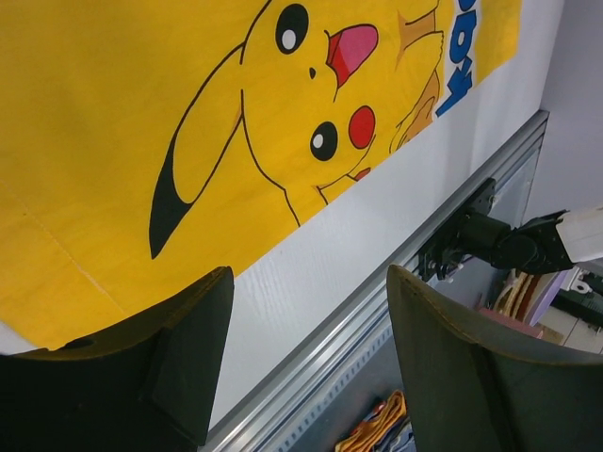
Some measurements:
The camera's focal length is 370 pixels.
Point (350, 258) is at a depth of 38.9 cm.
Point (26, 308) is at a depth of 18.5 cm.
In terms of distance to the camera, between point (314, 282) and point (43, 262) the larger belongs to point (314, 282).
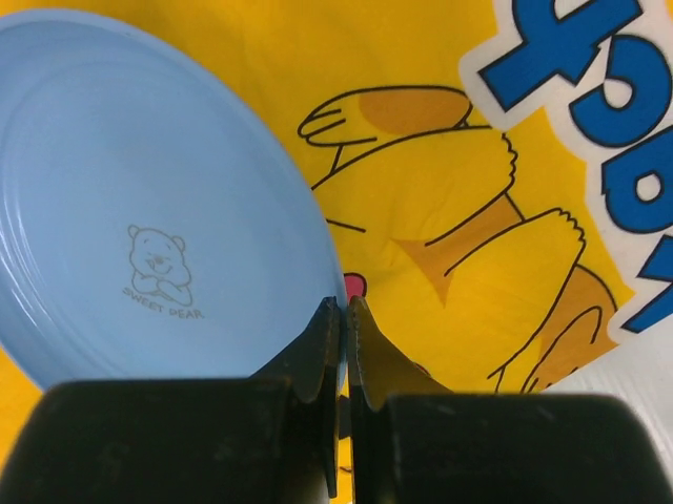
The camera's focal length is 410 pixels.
Point (575, 125) is at a depth of 18.5 cm.
Point (240, 68) is at a depth of 17.9 cm.
In terms of distance to the camera, between point (477, 107) and point (145, 45) the larger belongs to point (477, 107).
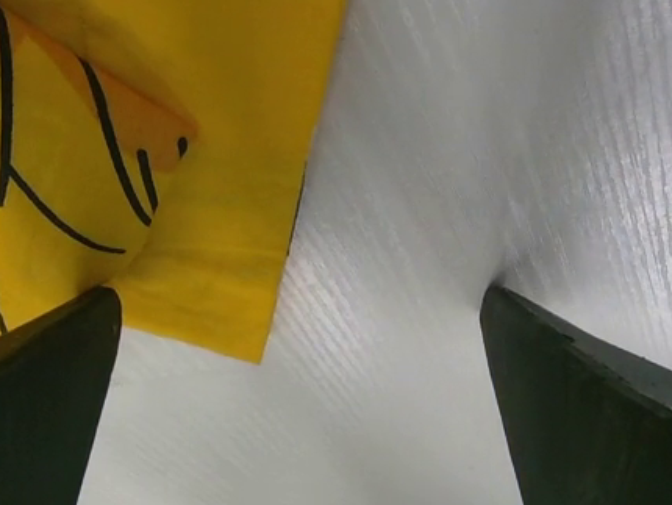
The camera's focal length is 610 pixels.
Point (500, 313) is at a depth of 14.0 cm.
Point (53, 86) is at a depth of 10.9 cm.
In terms of distance to the camera, between point (564, 275) and point (310, 114) the larger belongs to point (564, 275).
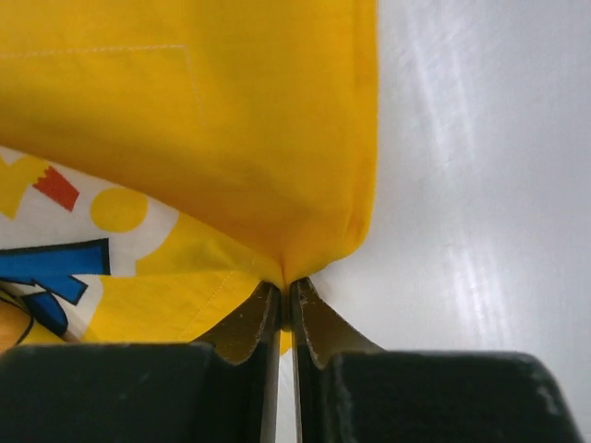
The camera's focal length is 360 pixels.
Point (301, 148) is at a depth of 11.9 cm.
Point (542, 172) is at a depth of 11.7 cm.
In terms of distance to the camera, between point (507, 69) and point (478, 212) the larger belongs to point (478, 212).
